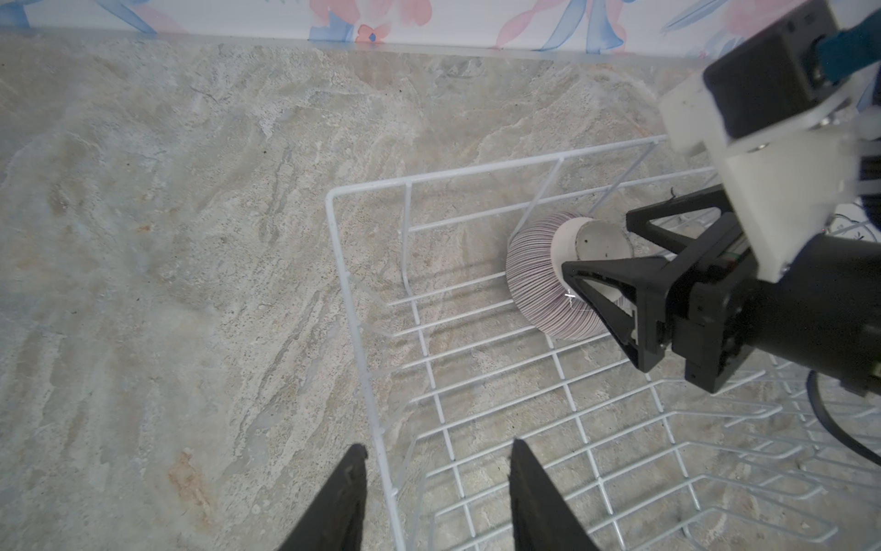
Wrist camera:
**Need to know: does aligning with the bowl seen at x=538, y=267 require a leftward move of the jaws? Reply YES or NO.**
NO

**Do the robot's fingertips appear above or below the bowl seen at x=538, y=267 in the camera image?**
below

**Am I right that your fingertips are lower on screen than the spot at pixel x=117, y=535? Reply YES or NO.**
NO

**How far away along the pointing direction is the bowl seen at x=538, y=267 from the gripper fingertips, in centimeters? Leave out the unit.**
16.3

